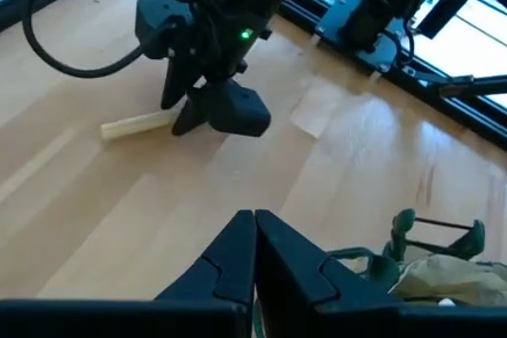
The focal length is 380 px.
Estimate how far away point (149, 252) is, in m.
0.352
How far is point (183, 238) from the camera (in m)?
0.368
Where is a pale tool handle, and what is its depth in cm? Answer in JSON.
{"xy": [138, 123], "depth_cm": 41.0}
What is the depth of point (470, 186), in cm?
51.1
